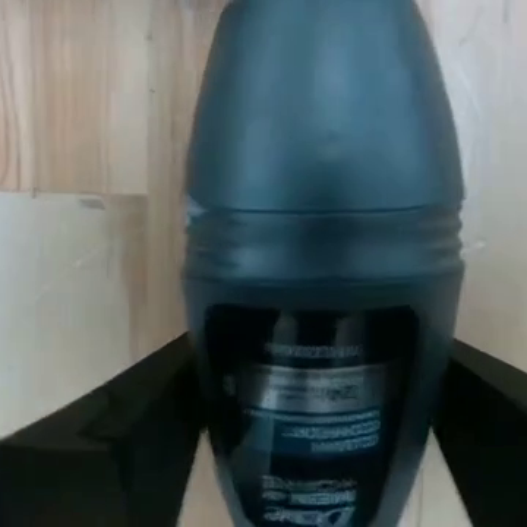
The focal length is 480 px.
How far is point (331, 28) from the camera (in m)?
0.061
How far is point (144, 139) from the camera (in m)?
0.103
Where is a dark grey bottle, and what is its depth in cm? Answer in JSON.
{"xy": [322, 262], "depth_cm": 6.5}
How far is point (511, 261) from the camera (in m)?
0.103
